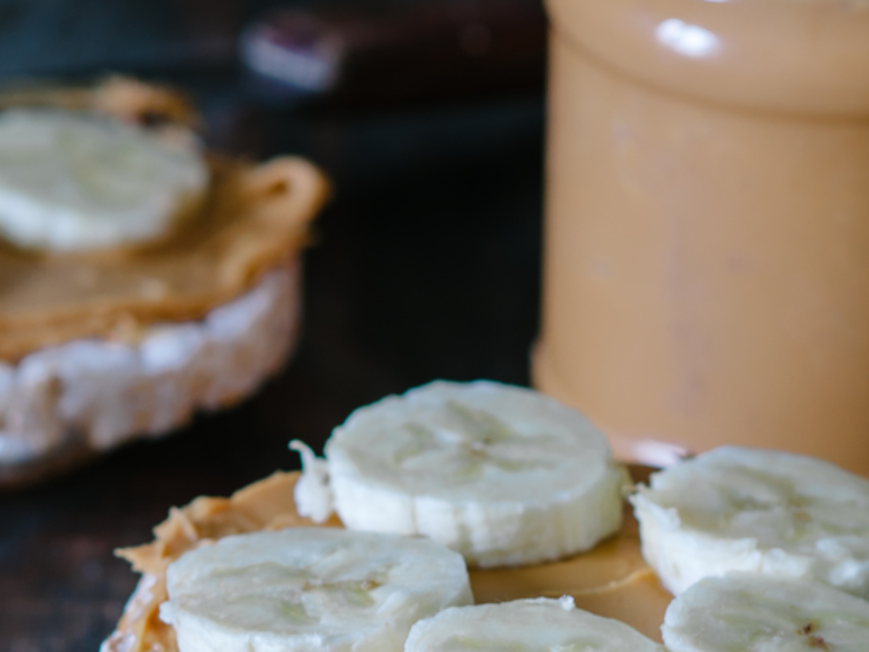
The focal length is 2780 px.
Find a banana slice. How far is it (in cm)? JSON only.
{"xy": [470, 475], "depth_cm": 27.7}
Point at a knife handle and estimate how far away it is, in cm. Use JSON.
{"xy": [398, 52], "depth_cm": 39.9}
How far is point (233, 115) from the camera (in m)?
0.437
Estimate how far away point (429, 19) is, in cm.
40.5
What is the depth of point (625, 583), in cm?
27.4
